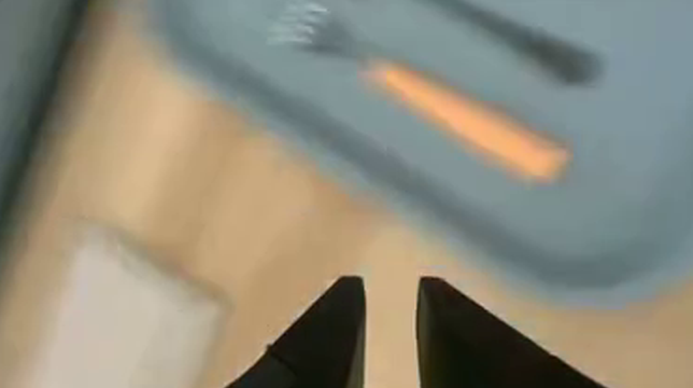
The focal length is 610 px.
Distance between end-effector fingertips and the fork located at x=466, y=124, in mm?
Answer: Something like 221 mm.
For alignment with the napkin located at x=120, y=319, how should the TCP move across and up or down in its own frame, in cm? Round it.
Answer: You'd move 15 cm left and 15 cm down.
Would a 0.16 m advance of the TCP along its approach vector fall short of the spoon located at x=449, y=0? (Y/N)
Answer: Y.
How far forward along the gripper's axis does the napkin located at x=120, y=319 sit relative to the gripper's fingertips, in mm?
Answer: It's 252 mm.
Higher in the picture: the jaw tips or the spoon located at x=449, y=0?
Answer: In the picture, the spoon located at x=449, y=0 appears higher than the jaw tips.
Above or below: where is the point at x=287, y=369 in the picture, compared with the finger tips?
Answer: In the picture, the point at x=287, y=369 is below the finger tips.
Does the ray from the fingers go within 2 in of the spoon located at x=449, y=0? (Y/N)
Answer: N.
